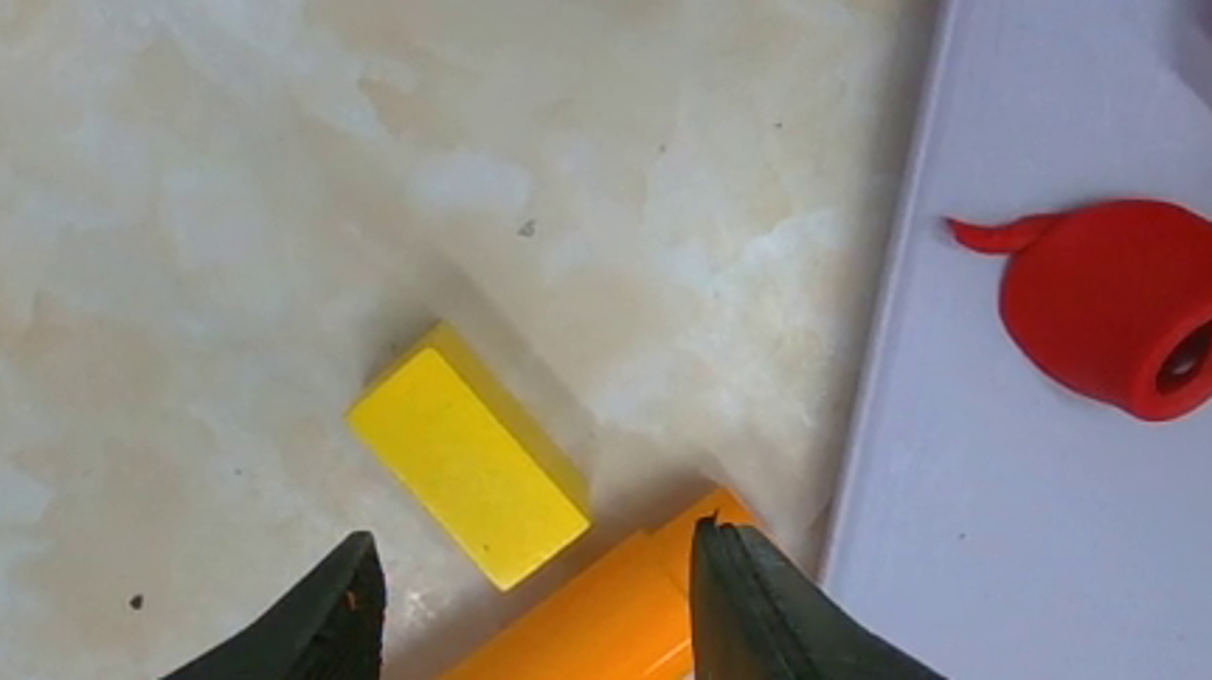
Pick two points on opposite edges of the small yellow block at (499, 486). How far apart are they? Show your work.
True size ≈ 5.1 cm
Opposite edges: (392, 367), (559, 553)
Size in the image = √((559 - 392)² + (553 - 367)²) = 250 px
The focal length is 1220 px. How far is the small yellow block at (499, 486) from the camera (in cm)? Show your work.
Distance = focal length · true size / size in the image = 1220 · 5.1 / 250 = 24.9 cm
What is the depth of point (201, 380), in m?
0.27
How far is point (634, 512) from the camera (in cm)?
27.5
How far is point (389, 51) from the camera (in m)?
0.25
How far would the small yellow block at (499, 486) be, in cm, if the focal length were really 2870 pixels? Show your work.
Distance = focal length · true size / size in the image = 2870 · 5.1 / 250 = 58.5 cm
